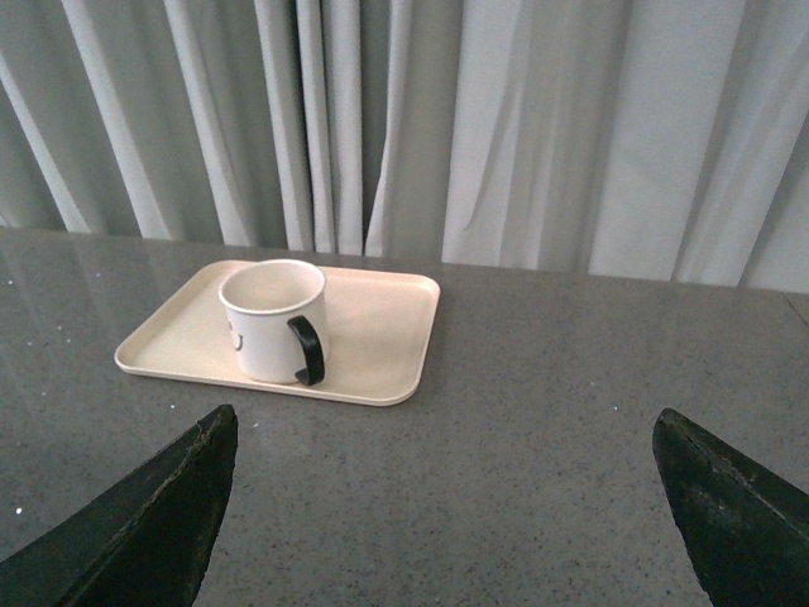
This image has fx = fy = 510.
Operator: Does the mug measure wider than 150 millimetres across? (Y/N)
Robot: N
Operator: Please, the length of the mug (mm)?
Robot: 118 millimetres
